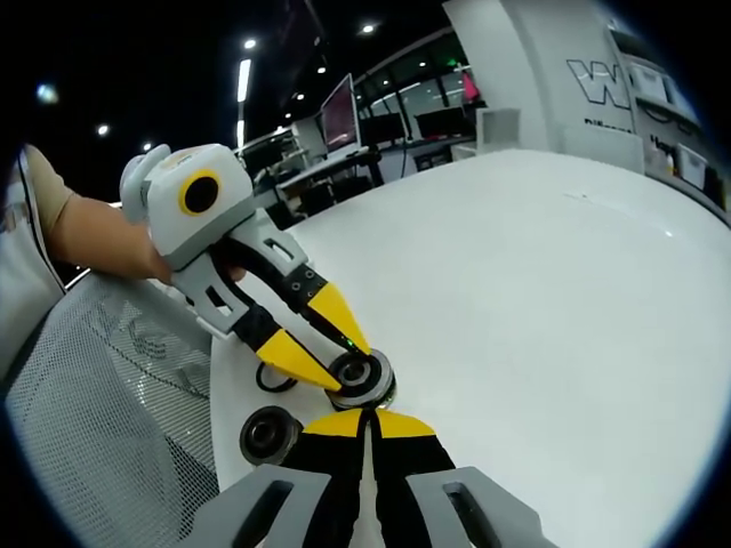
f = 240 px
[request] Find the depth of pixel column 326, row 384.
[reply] 12.1cm
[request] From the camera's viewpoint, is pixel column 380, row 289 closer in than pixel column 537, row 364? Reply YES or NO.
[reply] NO
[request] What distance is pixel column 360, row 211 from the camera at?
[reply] 46.3cm
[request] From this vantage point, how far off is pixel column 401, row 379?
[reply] 14.4cm
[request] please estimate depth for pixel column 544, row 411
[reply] 9.3cm
